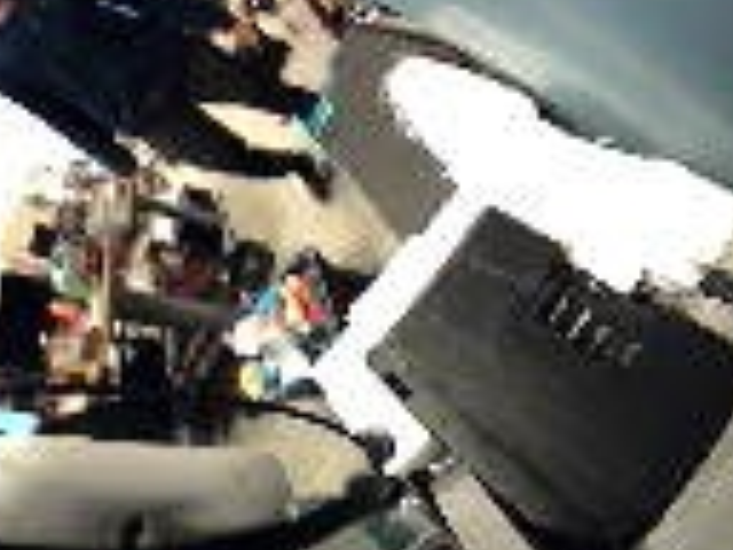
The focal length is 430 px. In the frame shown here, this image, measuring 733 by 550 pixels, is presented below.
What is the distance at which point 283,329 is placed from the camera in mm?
1802

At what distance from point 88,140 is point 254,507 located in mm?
1371

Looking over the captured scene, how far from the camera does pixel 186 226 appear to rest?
3172 mm

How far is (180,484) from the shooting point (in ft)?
0.90

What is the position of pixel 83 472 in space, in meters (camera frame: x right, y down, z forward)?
(-0.168, 0.140, 0.247)

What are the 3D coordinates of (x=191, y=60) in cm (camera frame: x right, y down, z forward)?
(-61.3, -74.6, 135.6)

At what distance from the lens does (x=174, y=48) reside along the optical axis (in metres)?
1.27

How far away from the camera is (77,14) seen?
976mm

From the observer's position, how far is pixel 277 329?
1.83m

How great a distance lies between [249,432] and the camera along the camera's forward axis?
3.00 meters

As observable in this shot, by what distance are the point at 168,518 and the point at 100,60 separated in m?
1.34

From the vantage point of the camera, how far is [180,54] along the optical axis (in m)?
1.29

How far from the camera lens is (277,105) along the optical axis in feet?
5.43

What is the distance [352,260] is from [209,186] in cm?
189.9

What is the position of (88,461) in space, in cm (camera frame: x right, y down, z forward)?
(-16.7, 13.3, 25.1)
